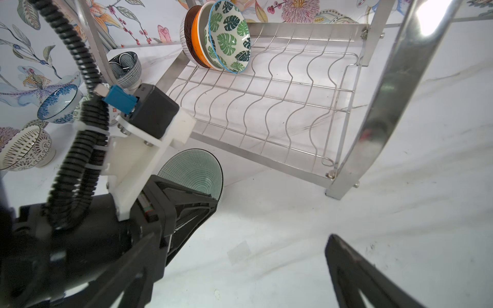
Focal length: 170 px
In the gripper frame, the vertical correction needed to align with the green leaf bowl @ (229, 37) is 12 centimetres up.
Relative to the gripper, the green leaf bowl @ (229, 37) is on the left.
The remaining forward travel before the fingers are even with the green leaf bowl @ (229, 37) is 39 centimetres.
